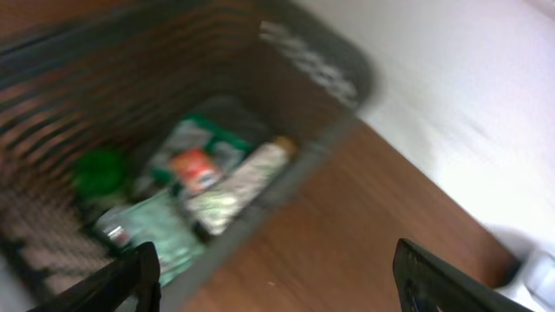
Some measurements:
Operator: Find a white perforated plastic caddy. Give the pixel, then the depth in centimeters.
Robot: Not in frame.
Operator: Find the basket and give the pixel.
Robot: (316, 60)
